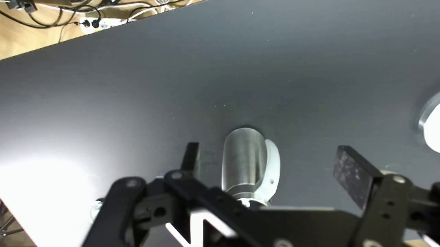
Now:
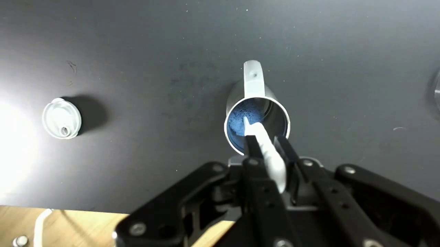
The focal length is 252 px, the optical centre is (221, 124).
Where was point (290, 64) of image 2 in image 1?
[275, 137]
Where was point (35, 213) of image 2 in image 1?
hidden
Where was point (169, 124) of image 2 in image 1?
hidden
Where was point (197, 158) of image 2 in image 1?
hidden
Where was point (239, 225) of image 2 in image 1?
on the gripper
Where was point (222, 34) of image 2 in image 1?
[209, 128]
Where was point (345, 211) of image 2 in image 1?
on the gripper
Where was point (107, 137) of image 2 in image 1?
hidden
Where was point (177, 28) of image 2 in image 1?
[169, 132]
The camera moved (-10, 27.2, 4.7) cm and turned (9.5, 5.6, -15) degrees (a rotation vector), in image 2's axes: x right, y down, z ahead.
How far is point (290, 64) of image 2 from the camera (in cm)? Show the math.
In image 1: (275, 137)
Lens distortion: small
Corrected for the turn = (275, 137) rotated by (-9.5, -5.6, 15) degrees = (240, 189)
Parallax in y = 189 - 64 = 125 px
Pixels from centre = 189 - 124 = 65 px
Depth = (focal length * move down - pixels from centre * move ahead) / parallax = (252 * 27.2 - 65 * 4.7) / 125 = (6854.4 - 305.5) / 125 = 6548.9 / 125 = 52.4 cm
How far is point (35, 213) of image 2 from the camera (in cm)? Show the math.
In image 1: hidden, so can't triangulate
Depth by eye ≈ 152.2 cm
